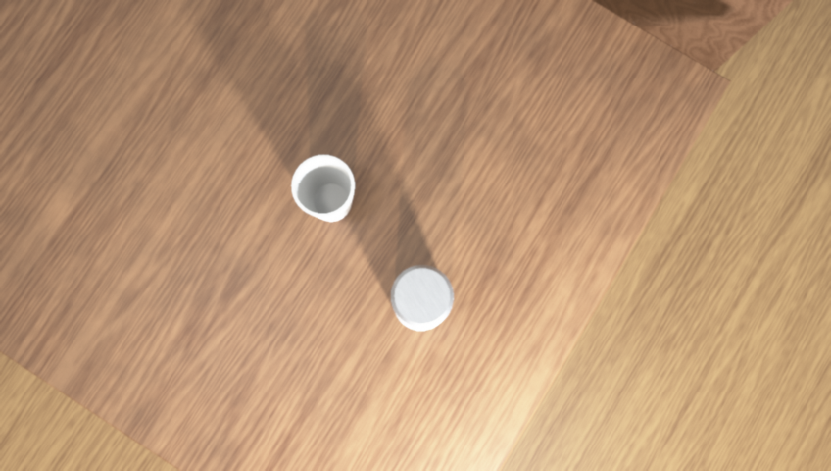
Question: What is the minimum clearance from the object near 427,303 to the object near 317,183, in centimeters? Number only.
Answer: 9.6

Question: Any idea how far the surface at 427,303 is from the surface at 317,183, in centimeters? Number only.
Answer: 22.1

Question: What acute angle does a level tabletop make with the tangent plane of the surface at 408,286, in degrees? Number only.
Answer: 0

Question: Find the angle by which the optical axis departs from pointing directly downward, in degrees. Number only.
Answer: 8

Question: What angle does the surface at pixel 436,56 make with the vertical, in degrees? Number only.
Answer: 90

